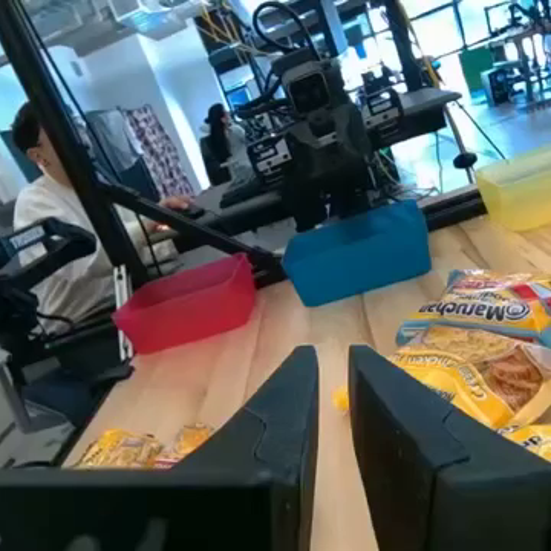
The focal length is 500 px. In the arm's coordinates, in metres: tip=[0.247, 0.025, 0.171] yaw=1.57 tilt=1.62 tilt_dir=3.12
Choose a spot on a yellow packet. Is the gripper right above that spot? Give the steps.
Yellow packet: pixel (499, 375)
Spot straight below the gripper: below the image
Error right in the image ~ 0.083 m
Error up in the image ~ 0.187 m
Image right, in the arm's axes = (cos(yaw), sin(yaw)) = (cos(1.57), sin(1.57)) = (0.001, 1.000)
Image up, in the arm's axes = (-sin(yaw), cos(yaw)) = (-1.000, 0.001)
Move = error right * image right + error up * image up = 0.083 * (0.001, 1.000) + 0.187 * (-1.000, 0.001) = (-0.187, 0.083) m
Target = tip + move = (0.247, 0.025) + (-0.187, 0.083) = (0.060, 0.108) m
Distance to move = sqrt((-0.187)**2 + 0.083**2) = 0.205 m
Lined up (within 0.02 m)? 0.205 >= 0.02, so no
